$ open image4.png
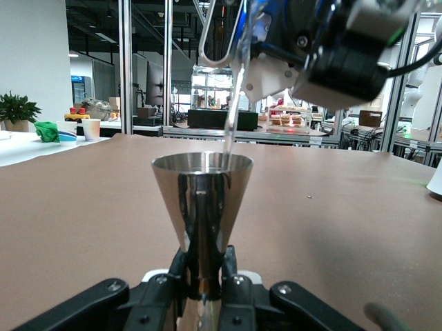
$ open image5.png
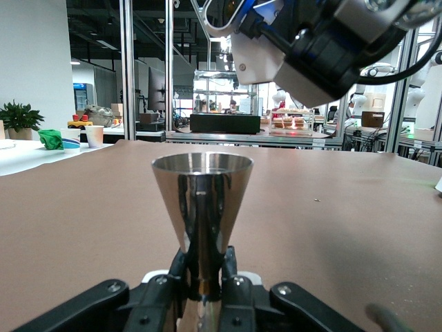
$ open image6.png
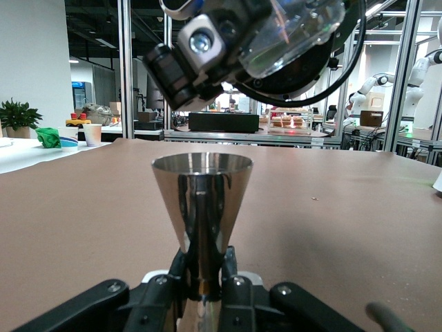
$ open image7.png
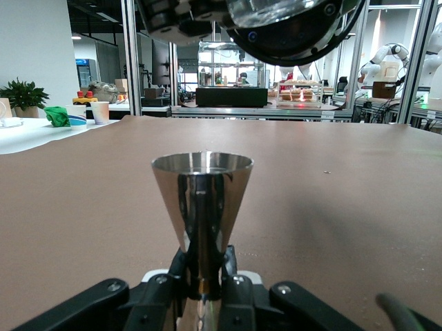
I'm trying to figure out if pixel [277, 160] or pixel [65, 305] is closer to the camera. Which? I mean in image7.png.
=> The closer one is pixel [65, 305].
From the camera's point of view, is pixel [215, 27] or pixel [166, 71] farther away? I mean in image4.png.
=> It's pixel [166, 71].
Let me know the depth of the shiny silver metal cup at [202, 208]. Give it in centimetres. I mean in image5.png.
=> Estimated at 10.5 cm.
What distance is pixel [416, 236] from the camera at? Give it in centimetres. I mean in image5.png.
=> About 36.8 cm from the camera.
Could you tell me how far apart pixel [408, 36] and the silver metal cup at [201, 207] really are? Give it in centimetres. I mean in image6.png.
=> That's roughly 131.8 cm.
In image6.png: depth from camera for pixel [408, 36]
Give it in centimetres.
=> Roughly 105.0 cm from the viewpoint.
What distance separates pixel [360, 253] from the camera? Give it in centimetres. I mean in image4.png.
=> It's 31.8 cm away.
